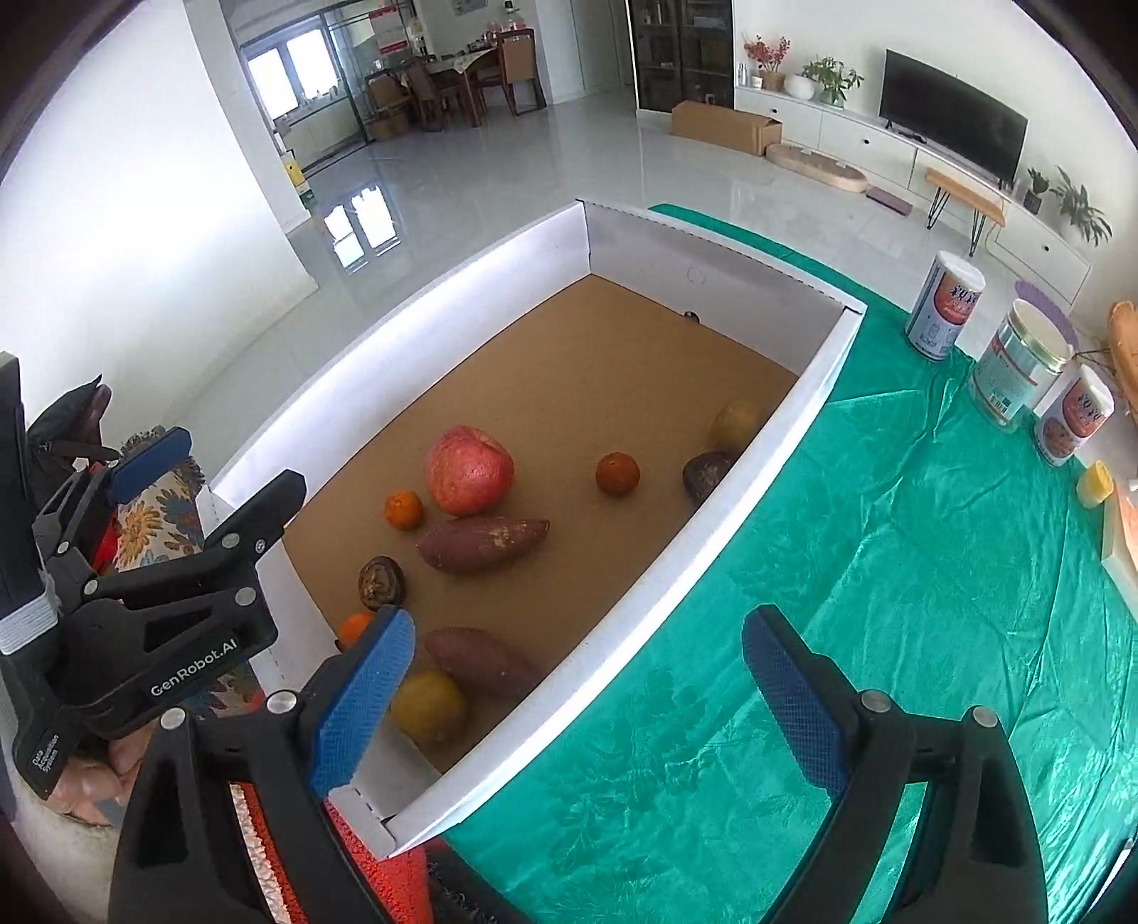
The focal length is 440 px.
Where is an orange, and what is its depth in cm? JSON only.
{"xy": [400, 508], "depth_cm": 31.4}
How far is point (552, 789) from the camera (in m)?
0.230
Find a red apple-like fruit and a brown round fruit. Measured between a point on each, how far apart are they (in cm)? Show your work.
Red apple-like fruit: at (468, 463), depth: about 28.8 cm
Brown round fruit: at (618, 473), depth: about 30.5 cm
Gap in the image plane: about 10.2 cm
Depth gap = 30.5 - 28.8 = 1.7 cm
Distance = sqrt(gap in the image plane^2 + depth gap^2) = sqrt(10.2^2 + 1.7^2) = 10.3 cm
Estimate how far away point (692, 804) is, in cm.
21.4
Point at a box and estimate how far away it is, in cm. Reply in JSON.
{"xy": [760, 303], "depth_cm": 32.6}
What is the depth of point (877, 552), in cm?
27.5
